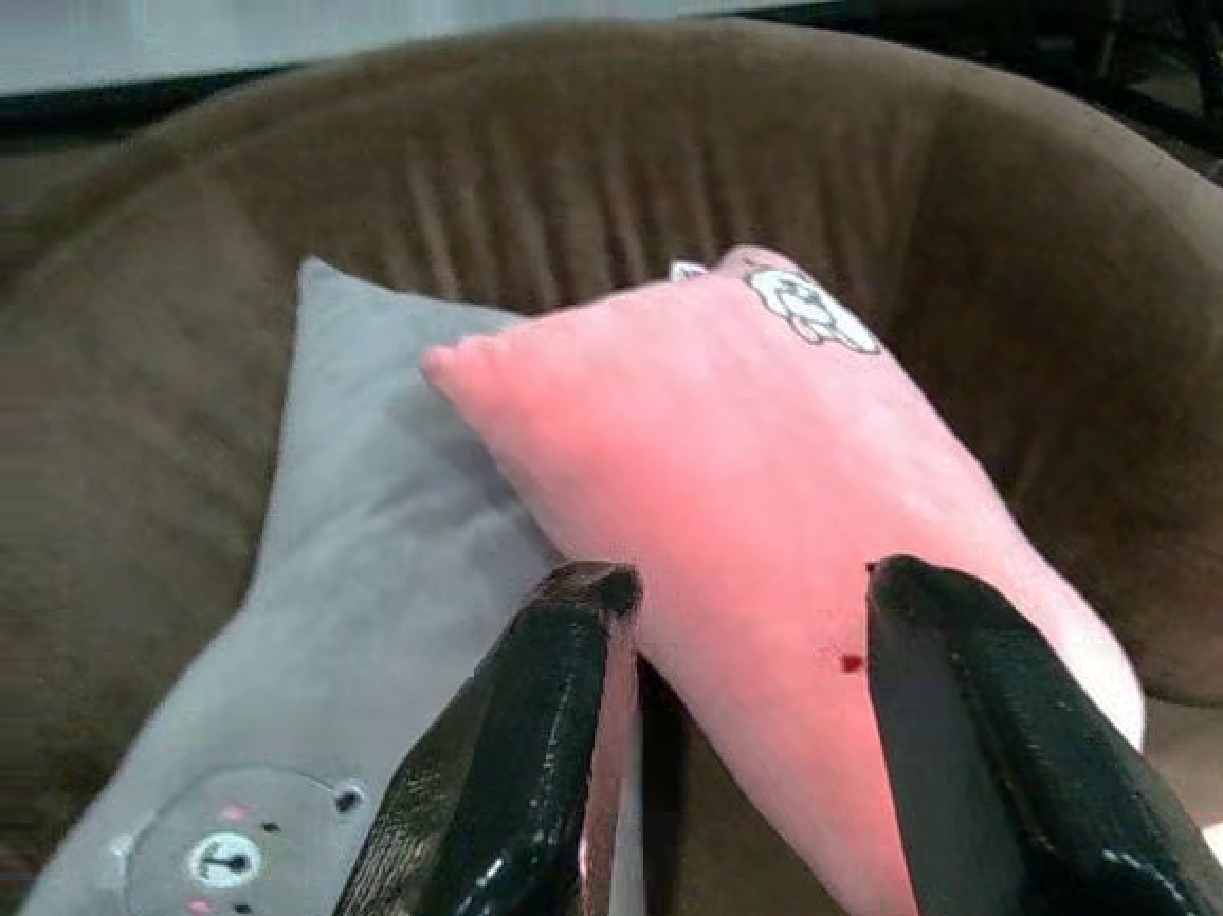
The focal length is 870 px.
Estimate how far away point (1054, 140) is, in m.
0.55
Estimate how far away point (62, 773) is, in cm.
39.8
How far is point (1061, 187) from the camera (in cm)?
53.4
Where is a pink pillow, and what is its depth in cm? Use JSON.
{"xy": [716, 432], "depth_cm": 39.7}
